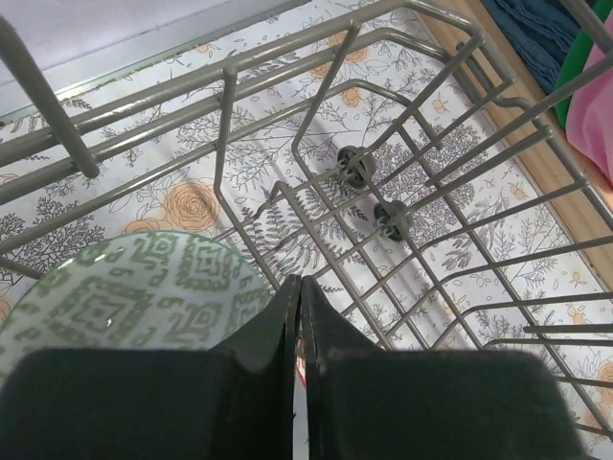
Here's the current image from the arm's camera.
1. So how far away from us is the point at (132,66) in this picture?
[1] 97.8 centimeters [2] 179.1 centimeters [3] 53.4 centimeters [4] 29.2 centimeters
[4]
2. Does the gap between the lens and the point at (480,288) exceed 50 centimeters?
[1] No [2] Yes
[1]
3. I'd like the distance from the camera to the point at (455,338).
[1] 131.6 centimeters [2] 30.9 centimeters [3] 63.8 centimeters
[2]
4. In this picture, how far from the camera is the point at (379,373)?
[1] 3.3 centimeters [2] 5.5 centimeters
[1]
